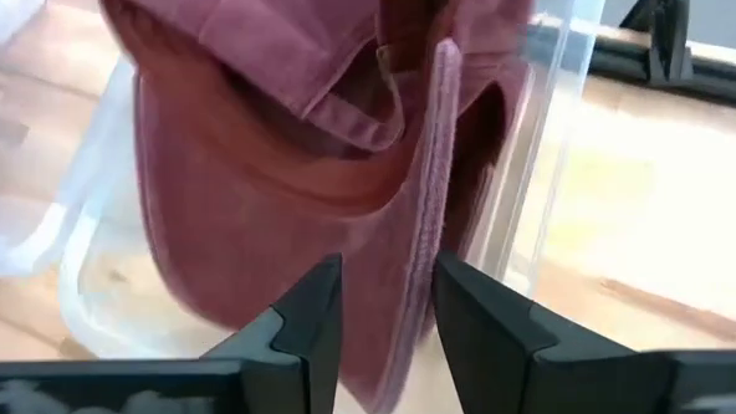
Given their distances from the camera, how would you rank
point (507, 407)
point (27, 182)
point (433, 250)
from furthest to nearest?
1. point (27, 182)
2. point (433, 250)
3. point (507, 407)

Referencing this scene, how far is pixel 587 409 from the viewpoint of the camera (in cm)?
5.0

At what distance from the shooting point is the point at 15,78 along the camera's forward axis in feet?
1.310

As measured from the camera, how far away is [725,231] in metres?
0.268

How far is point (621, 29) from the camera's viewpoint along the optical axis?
297 millimetres

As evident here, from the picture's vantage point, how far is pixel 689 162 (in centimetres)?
28.0

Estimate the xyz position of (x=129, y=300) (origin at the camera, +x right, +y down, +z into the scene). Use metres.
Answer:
(-0.197, 0.077, 0.326)

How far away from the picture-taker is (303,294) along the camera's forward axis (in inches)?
3.11

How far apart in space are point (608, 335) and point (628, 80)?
18.0 cm

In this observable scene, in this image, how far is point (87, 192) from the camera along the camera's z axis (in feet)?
0.595

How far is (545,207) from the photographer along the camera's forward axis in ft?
0.946

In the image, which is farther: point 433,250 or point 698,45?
point 698,45

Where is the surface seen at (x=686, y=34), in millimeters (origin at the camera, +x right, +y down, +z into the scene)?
(210, -114, 270)

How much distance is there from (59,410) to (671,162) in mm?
346

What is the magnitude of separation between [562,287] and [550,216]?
4.9 cm

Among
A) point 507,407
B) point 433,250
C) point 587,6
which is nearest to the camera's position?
point 507,407

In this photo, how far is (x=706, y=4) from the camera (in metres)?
0.298

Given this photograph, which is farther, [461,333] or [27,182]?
[27,182]

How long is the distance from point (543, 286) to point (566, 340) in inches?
9.22

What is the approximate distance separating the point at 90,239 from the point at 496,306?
18.4cm

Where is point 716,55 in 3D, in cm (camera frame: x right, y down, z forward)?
(23.8, -10.4, 28.1)

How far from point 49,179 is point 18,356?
15.7cm
